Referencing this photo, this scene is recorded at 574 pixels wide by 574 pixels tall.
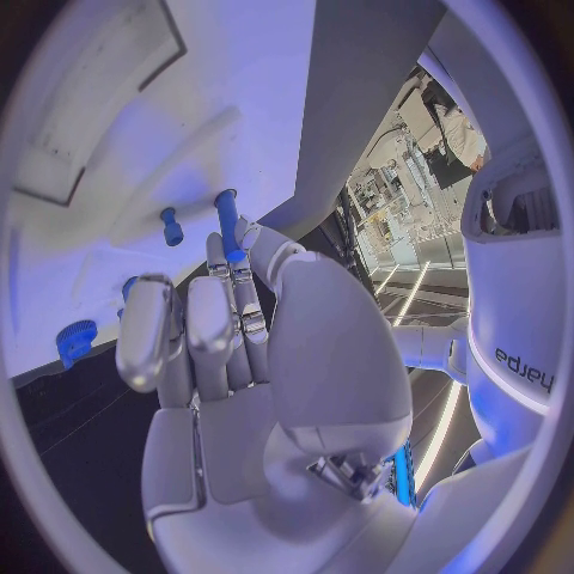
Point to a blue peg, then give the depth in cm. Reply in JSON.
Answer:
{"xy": [226, 221], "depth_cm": 12.1}

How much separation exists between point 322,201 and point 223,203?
301mm

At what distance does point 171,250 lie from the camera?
14.1 cm

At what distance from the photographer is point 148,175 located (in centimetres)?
6.4

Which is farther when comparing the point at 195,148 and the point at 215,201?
the point at 215,201

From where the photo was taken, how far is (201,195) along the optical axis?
0.110 meters

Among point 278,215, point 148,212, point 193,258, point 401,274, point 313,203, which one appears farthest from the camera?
point 401,274

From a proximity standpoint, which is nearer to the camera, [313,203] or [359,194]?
[313,203]

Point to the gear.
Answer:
(75, 340)

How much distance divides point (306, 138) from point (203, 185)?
10.3 cm

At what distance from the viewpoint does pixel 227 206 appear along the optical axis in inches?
4.72

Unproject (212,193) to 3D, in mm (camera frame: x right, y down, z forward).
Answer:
(-56, -61, 117)

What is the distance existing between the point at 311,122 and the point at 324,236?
1.942 feet

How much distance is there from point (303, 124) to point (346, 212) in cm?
56.2

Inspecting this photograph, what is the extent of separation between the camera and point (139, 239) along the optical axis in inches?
3.75

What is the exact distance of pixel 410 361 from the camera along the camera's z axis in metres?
0.320

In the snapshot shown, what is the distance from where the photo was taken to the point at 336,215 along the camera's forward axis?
0.714 meters

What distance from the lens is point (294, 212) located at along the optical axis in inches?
12.46

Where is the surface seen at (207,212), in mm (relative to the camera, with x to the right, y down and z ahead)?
(-67, -54, 133)
